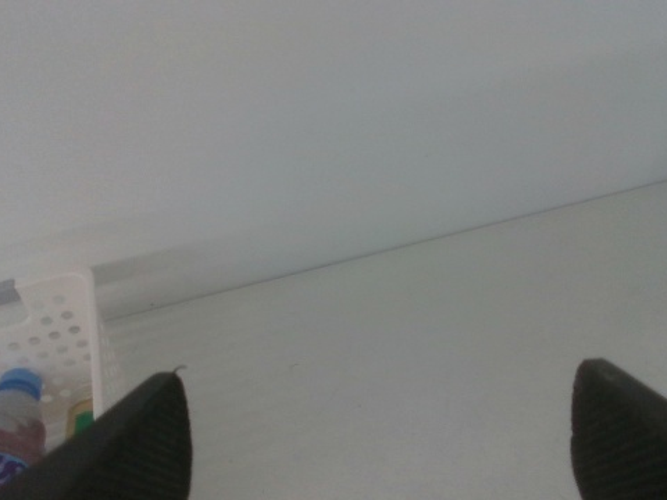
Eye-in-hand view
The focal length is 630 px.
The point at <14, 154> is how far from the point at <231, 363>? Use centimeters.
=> ~24.9 cm
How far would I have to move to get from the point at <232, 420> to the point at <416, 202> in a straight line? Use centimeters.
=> That's roughly 28.3 cm.
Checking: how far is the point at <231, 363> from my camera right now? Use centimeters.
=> I'd say 58.5 cm.
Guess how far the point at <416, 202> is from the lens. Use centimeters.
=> That's 65.3 cm.
